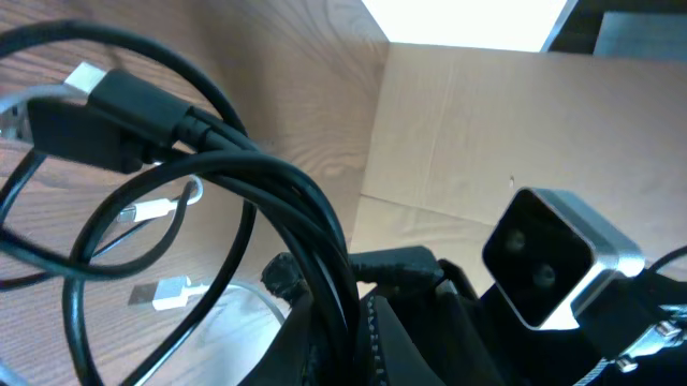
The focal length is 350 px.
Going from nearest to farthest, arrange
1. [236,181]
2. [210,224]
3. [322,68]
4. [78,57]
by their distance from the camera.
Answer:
1. [236,181]
2. [78,57]
3. [210,224]
4. [322,68]

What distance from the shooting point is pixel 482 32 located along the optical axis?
0.742 metres

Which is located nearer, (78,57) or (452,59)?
(78,57)

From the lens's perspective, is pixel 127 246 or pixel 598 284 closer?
pixel 598 284

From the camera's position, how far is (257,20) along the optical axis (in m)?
0.414

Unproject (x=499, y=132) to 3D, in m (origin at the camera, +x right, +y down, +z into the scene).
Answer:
(0.365, -0.145, 0.826)

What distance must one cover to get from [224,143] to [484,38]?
0.830 meters

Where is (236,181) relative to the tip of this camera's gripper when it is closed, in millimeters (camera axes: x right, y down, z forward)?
(-25, -37, -11)

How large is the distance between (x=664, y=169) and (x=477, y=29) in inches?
19.15

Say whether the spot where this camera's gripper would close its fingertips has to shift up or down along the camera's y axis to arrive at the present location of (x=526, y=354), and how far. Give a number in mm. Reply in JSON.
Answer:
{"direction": "down", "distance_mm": 32}

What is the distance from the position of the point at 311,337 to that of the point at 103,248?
0.941 feet

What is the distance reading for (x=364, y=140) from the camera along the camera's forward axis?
0.892 meters

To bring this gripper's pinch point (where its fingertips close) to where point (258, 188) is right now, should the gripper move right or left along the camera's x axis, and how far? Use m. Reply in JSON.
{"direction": "left", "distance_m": 0.021}

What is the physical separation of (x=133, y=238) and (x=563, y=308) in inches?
13.34

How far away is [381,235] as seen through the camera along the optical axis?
957 mm

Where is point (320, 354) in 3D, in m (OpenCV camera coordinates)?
(-0.005, 0.031, 0.067)

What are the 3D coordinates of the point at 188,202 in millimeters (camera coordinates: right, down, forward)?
(-167, 9, 369)

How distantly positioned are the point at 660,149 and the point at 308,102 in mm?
728

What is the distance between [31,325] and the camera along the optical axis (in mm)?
256

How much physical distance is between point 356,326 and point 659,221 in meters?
0.924

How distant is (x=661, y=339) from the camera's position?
0.110 m

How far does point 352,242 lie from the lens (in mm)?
989

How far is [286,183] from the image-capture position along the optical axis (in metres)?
0.088

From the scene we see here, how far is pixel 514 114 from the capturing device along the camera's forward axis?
31.89 inches

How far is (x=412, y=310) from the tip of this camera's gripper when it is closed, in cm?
8.9

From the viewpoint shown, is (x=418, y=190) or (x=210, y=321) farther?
(x=418, y=190)

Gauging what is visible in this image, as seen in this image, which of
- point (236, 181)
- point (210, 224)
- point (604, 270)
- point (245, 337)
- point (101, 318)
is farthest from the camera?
point (245, 337)
